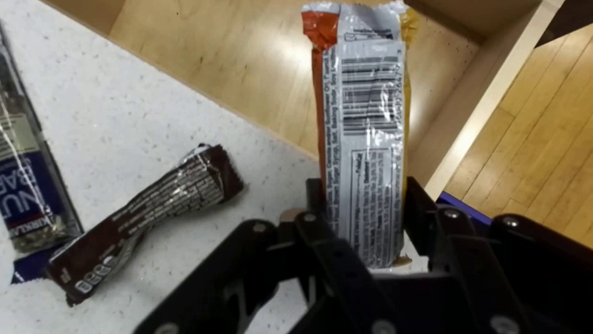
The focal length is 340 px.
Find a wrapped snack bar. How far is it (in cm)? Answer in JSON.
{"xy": [363, 102], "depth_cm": 13.9}
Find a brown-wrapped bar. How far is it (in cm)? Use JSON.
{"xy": [152, 214], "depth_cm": 17.5}
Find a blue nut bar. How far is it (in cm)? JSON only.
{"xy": [25, 172], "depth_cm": 19.9}
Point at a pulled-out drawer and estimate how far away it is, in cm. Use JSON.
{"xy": [222, 55], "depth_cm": 35.2}
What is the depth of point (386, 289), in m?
0.089
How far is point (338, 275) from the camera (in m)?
0.086
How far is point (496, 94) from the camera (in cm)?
24.3
